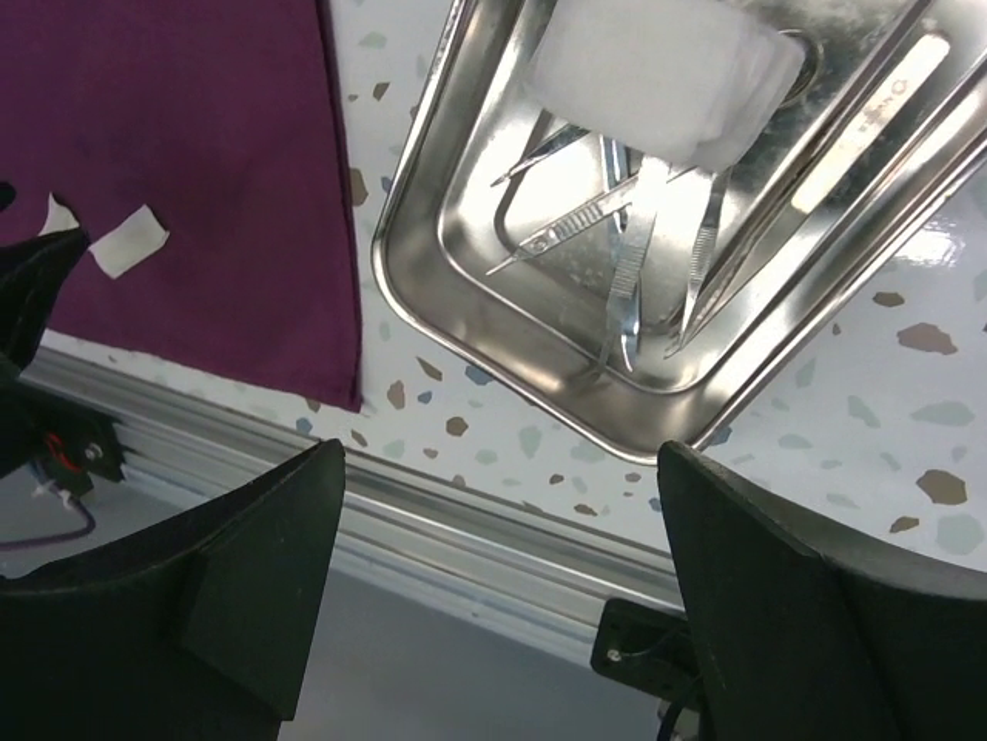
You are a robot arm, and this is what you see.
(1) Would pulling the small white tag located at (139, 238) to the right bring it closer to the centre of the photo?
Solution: yes
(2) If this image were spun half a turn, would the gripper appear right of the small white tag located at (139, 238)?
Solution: no
